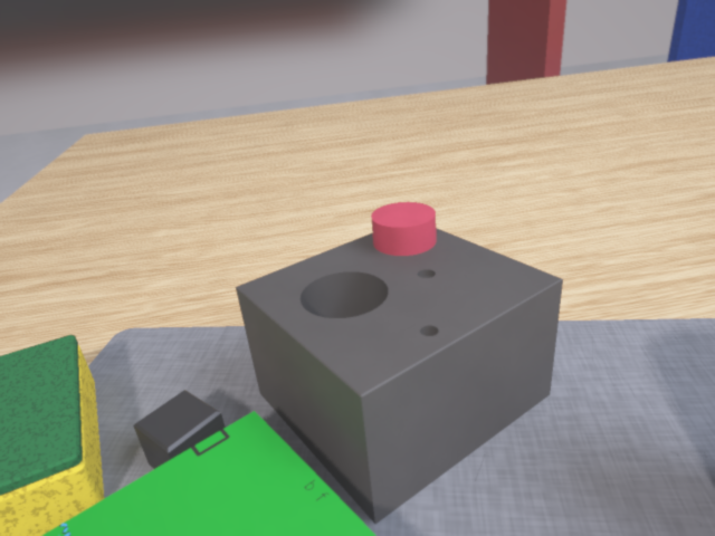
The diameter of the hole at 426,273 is 0.01 m.
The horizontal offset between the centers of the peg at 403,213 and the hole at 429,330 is 0.09 m.
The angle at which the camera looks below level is 28°.
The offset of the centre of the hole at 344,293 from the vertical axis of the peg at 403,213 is 0.06 m.
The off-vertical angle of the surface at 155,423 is 90°.
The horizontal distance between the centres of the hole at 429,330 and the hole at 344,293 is 0.05 m.
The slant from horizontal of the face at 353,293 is 90°.
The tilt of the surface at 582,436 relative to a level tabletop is 0°.
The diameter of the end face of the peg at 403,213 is 0.04 m.
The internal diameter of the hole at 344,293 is 0.04 m.
